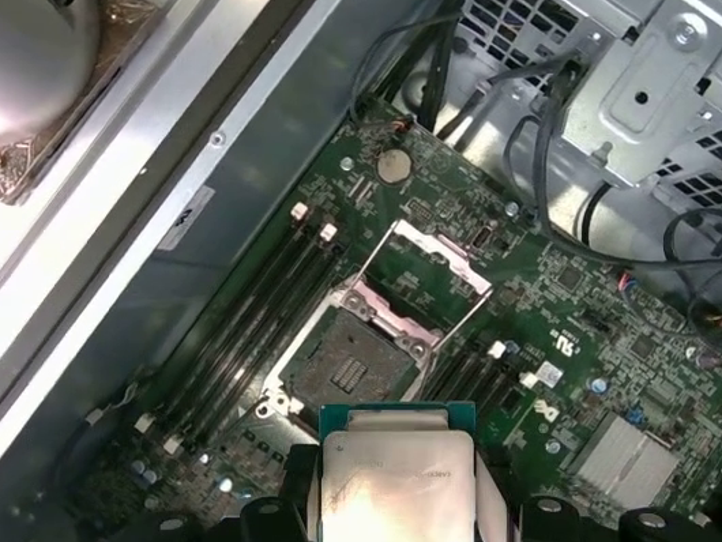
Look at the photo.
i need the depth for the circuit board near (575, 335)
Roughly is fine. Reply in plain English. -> Looking through the camera, the circuit board near (575, 335) is about 12 inches away.
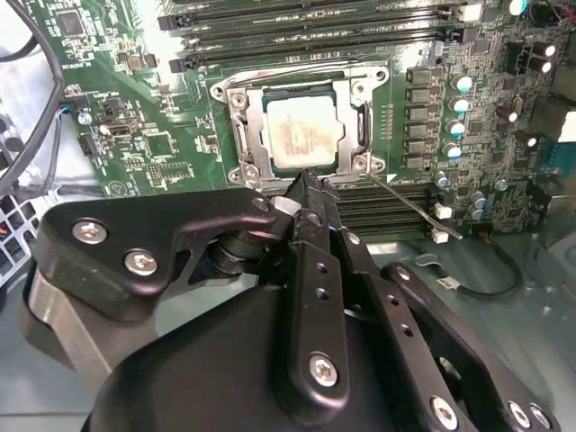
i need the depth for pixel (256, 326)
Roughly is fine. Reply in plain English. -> Looking through the camera, pixel (256, 326) is about 3 inches away.
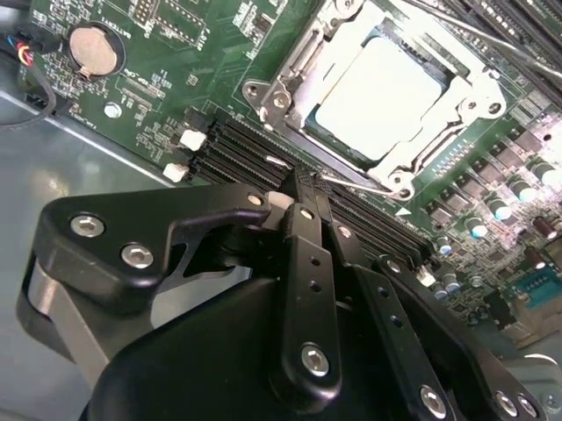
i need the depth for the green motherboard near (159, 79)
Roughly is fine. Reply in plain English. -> Looking through the camera, the green motherboard near (159, 79) is about 6 inches away.
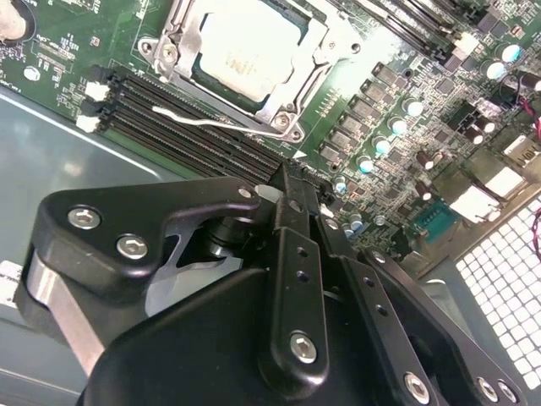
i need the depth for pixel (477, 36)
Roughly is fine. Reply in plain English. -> Looking through the camera, pixel (477, 36) is about 6 inches away.
